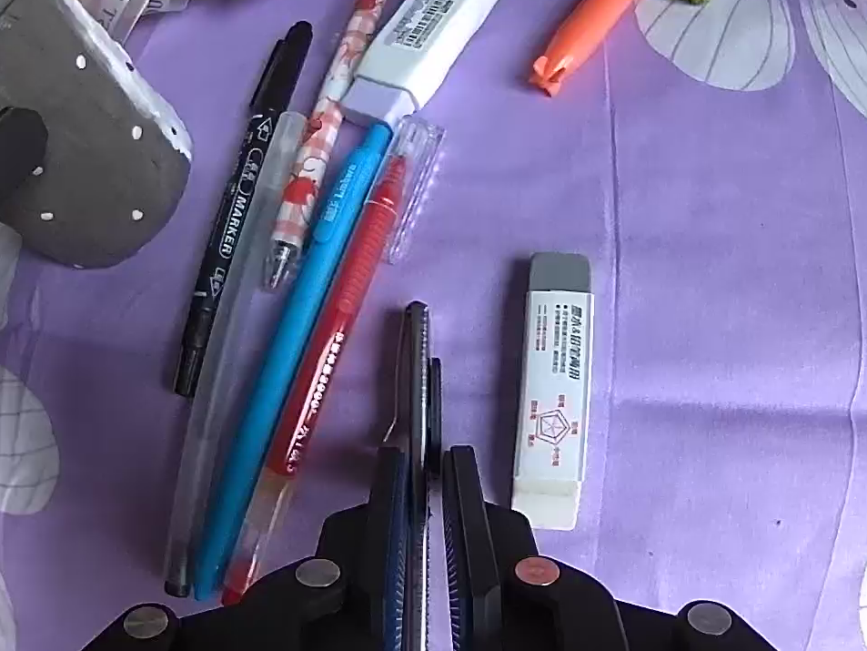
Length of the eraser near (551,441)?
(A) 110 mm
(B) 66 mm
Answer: (B) 66 mm
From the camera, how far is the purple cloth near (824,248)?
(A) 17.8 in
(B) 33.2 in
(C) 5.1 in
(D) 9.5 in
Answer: (C) 5.1 in
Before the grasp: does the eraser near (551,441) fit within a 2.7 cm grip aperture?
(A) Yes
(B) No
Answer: (A) Yes
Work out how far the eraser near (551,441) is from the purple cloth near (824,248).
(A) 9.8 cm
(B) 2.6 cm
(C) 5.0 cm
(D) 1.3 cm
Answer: (A) 9.8 cm
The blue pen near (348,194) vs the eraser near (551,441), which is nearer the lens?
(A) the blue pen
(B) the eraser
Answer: (B) the eraser
